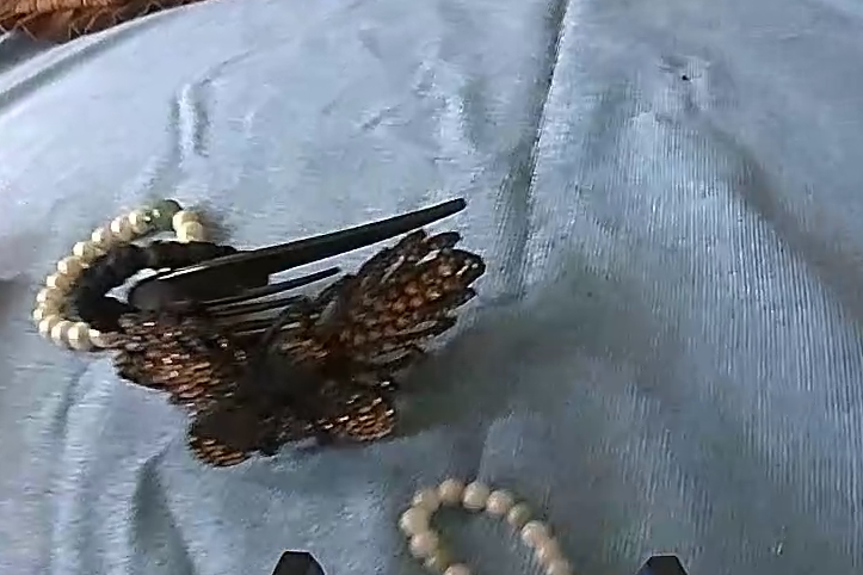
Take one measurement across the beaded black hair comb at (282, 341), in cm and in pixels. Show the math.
Real size ≈ 4.7 cm
Edge pixels: (270, 248), (296, 441)
Apparent size = √((296 − 270)² + (441 − 248)²) = 195 px
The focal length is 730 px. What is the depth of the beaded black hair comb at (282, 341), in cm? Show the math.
Distance = focal length × real size / apparent size = 730 × 4.7 / 195 = 17.6 cm
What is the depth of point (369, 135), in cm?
26.8
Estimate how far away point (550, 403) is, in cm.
17.6
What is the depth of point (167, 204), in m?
0.257
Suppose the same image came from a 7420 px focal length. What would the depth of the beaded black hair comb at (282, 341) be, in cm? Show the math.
Distance = focal length × real size / apparent size = 7420 × 4.7 / 195 = 178.8 cm
